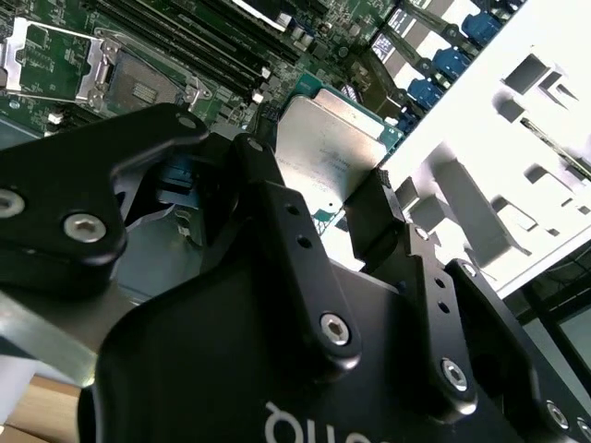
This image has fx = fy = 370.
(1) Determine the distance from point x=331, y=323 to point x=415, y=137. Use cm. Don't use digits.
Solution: Fifteen centimetres
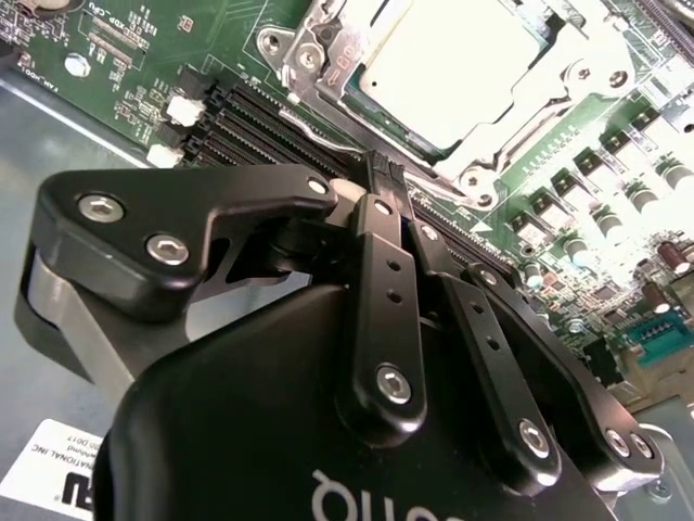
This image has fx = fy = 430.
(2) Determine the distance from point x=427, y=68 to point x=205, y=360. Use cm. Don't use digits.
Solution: Eleven centimetres
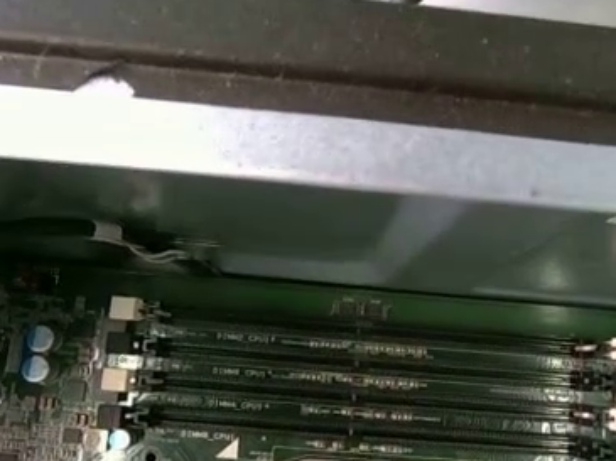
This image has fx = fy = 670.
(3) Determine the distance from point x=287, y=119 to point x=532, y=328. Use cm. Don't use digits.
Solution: Seventeen centimetres
